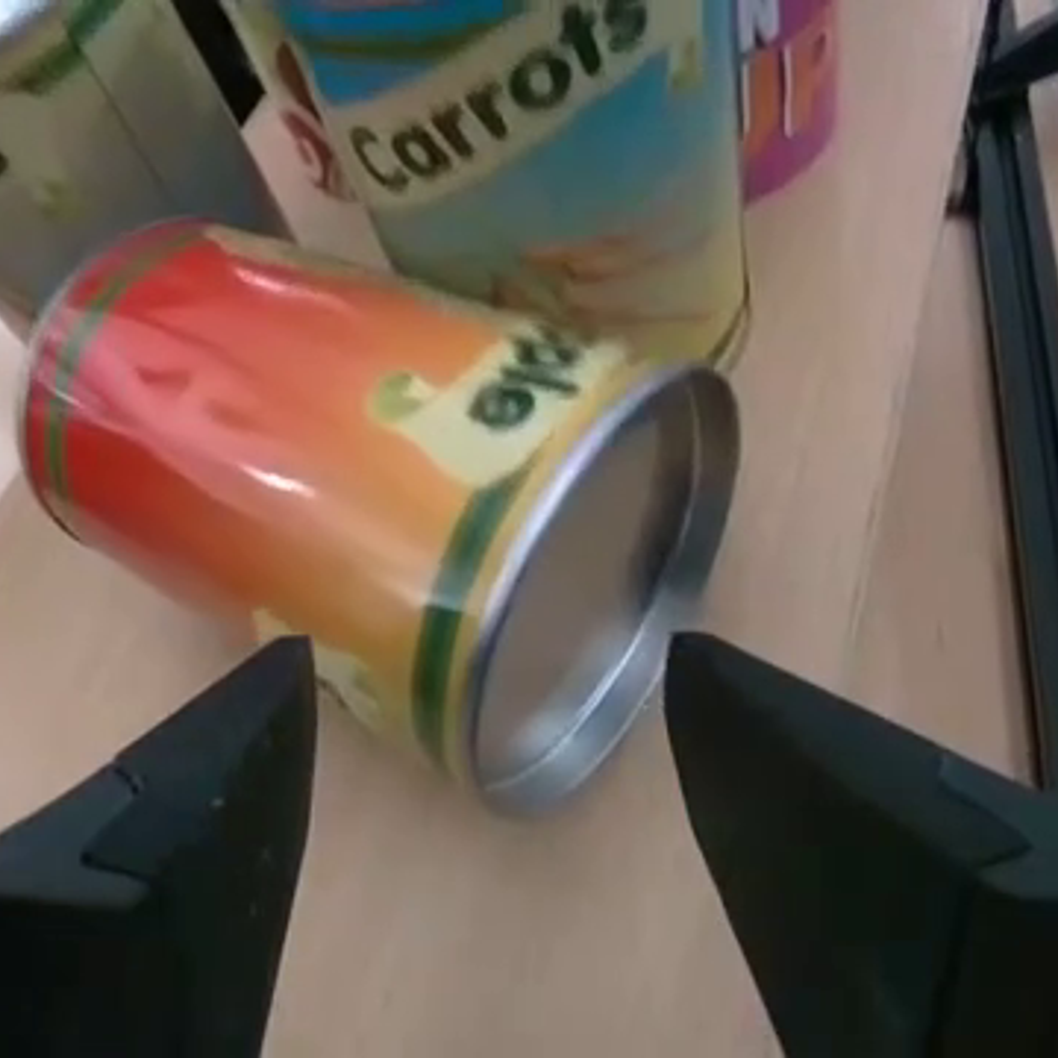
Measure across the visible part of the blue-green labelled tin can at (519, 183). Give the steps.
True size ≈ 6.4 cm
Endpoints: (354, 183), (739, 183)
Apparent size = 739 - 354 = 385 px
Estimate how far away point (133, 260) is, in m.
0.16
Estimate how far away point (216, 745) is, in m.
0.08
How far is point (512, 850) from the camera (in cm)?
15.0
